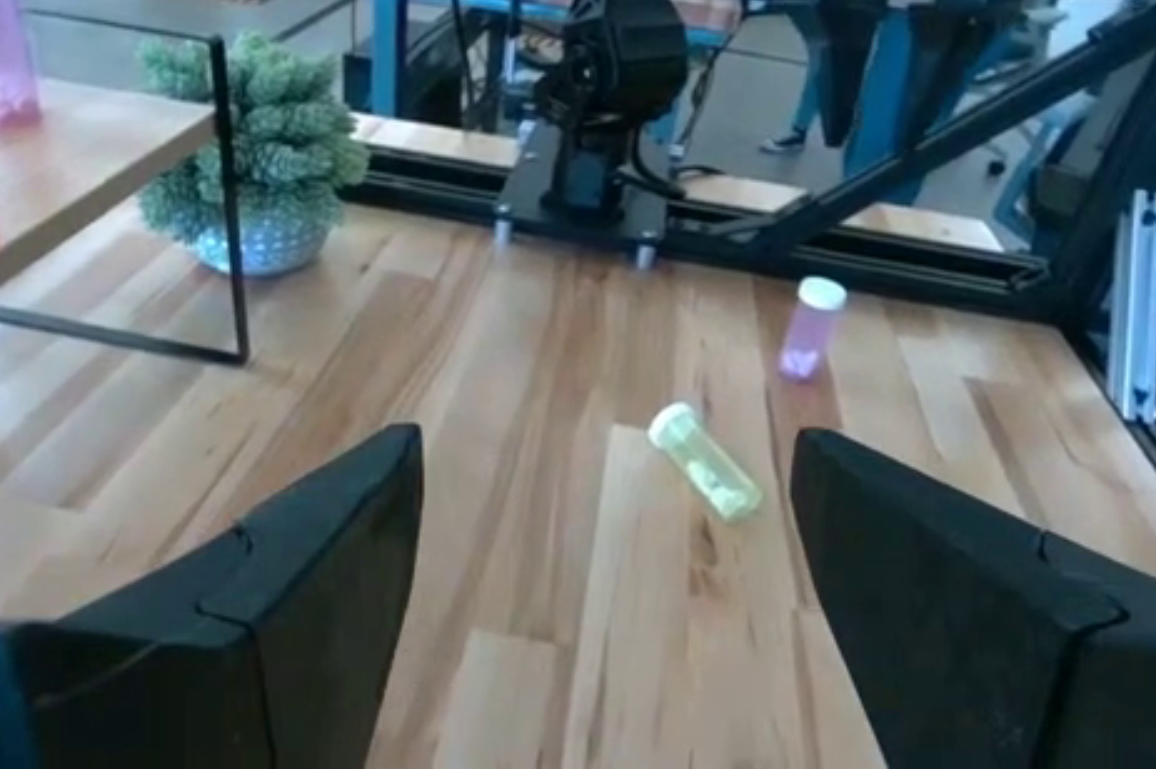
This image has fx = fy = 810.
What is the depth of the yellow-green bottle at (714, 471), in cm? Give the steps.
Real span ≈ 6.8 cm
Endpoints: (660, 410), (751, 513)
Apparent span = √((751 − 660)² + (513 − 410)²) = 137 px
Depth = focal length × real span ÷ apparent span = 810 × 6.8 ÷ 137 = 40.2 cm
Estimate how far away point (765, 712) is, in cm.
31.1
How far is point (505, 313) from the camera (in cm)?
52.4
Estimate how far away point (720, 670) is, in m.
0.325
